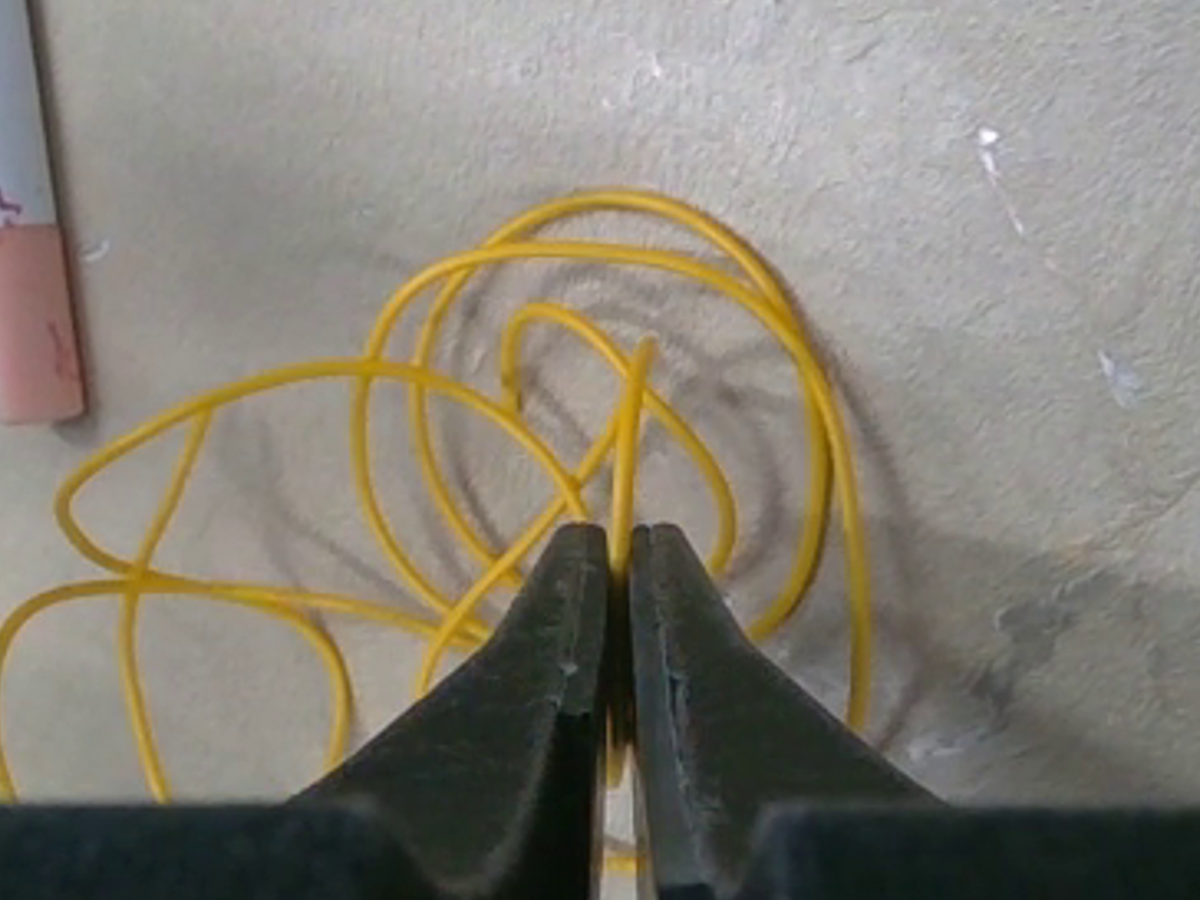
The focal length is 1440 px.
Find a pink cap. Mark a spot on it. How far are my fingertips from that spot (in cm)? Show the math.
Where the fingertips would meet: pixel (618, 552), depth ≈ 15.0 cm
Pink cap: pixel (18, 252), depth ≈ 22.1 cm
Forward = object depth - fingertip depth = 22.1 - 15.0 = 7.1 cm
Right of the fingertips ≈ -9.3 cm
Down from the fingertips ≈ -3.9 cm
Total distance = √(forward² + right² + down²) = √(7.1² + (-9.3)² + (-3.9)²) = 12.3 cm
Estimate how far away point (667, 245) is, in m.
0.17
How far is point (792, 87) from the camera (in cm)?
15.9
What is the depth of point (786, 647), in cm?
16.7
